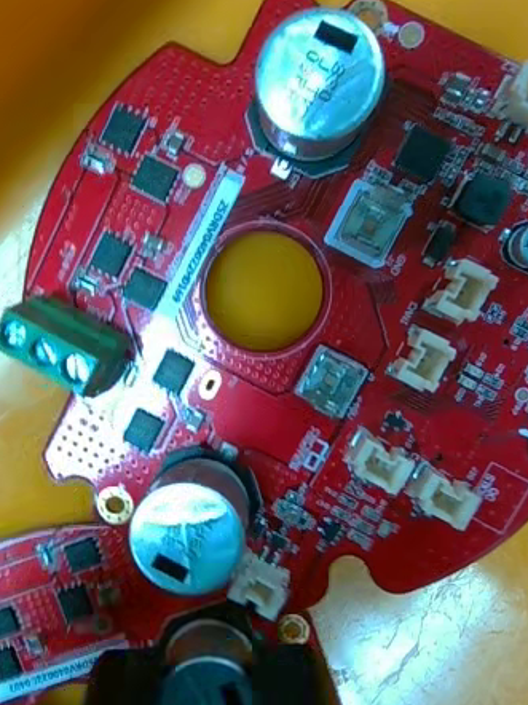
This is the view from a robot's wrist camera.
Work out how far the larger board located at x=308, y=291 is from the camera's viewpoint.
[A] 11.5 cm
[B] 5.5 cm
[A]
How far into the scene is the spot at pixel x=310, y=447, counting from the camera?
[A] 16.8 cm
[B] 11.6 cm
[B]
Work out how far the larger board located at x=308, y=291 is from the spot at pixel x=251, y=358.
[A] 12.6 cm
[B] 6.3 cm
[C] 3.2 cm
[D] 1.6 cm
[D]
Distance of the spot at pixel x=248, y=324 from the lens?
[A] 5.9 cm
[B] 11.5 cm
[B]
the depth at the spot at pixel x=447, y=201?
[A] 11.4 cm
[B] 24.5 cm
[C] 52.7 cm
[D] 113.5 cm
[A]
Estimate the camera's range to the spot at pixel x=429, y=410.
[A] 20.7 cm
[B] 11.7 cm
[B]
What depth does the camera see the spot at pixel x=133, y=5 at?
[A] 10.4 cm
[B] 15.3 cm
[A]
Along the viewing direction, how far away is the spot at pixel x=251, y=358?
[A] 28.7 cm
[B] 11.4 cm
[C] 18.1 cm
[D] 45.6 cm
[B]
